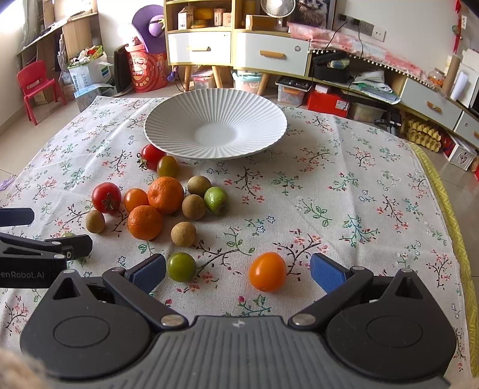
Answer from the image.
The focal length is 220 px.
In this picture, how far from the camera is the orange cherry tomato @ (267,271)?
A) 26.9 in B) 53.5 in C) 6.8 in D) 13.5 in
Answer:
C
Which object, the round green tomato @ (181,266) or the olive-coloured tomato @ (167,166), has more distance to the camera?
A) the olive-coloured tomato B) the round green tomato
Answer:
A
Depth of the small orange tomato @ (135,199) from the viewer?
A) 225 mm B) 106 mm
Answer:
A
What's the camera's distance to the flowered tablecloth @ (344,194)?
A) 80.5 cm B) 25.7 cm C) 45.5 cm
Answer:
B
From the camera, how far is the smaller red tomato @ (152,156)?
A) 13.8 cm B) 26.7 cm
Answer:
B
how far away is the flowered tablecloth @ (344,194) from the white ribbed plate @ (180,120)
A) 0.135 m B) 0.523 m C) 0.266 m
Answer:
C
